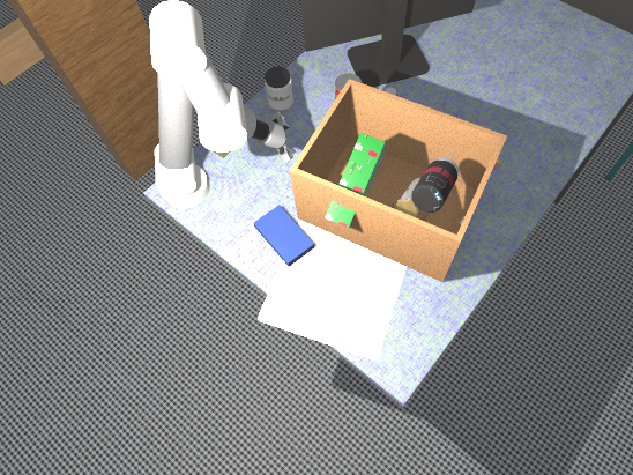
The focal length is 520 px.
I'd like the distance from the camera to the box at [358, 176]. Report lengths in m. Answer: 1.15
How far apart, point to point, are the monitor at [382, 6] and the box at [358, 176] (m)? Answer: 0.54
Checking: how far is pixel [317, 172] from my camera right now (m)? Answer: 1.29
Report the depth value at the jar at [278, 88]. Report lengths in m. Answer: 1.43
